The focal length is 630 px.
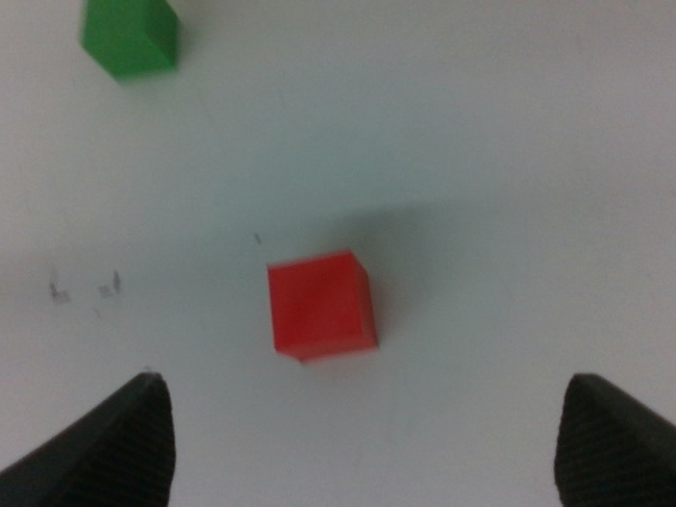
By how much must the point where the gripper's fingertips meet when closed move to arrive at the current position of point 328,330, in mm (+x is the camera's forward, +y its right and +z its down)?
(219, -9, 8)

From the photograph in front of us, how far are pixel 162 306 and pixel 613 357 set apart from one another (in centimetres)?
27.9

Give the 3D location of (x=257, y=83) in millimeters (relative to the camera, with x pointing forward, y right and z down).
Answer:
(468, -60, -125)

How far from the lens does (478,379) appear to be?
363 millimetres

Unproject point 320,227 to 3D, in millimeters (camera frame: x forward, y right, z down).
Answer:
(416, -12, -17)

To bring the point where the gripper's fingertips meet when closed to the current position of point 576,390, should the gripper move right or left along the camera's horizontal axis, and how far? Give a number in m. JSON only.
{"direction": "right", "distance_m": 0.037}

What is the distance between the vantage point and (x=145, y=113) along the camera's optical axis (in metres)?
0.486

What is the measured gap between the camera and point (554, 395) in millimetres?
351

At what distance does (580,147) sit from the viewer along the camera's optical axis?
392mm

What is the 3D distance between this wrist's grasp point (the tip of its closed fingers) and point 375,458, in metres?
0.260

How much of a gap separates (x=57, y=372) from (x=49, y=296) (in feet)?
0.185

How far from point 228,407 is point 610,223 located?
0.829ft

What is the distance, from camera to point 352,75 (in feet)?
1.473

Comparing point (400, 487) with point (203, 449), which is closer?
point (400, 487)

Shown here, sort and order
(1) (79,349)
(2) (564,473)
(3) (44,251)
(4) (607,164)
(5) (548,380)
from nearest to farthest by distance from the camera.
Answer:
1. (2) (564,473)
2. (5) (548,380)
3. (4) (607,164)
4. (1) (79,349)
5. (3) (44,251)

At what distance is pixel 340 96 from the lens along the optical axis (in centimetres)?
44.6

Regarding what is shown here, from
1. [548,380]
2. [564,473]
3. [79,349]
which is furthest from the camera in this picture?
[79,349]

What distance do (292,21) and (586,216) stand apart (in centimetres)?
25.6

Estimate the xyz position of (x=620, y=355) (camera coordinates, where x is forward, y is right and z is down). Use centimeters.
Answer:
(35.0, 15.3, 5.5)

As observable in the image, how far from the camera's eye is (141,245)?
44.6cm

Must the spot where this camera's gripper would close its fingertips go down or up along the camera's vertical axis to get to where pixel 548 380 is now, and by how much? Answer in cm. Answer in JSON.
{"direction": "down", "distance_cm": 3.8}

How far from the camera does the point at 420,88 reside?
0.432m

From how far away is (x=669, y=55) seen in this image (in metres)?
0.398

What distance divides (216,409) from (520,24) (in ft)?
1.050

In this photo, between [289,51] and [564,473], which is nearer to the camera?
[564,473]

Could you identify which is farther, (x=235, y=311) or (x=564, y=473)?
(x=235, y=311)

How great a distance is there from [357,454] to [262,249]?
0.471 feet
